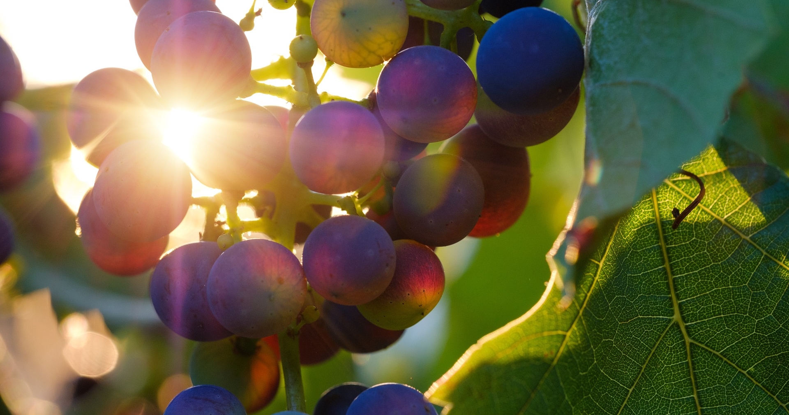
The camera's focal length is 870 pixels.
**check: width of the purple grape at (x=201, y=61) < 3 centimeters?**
yes

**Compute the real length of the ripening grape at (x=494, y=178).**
~1.7 centimeters

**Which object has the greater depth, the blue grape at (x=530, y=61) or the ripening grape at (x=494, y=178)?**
the ripening grape

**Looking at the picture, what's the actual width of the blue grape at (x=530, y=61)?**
~1.4 centimeters

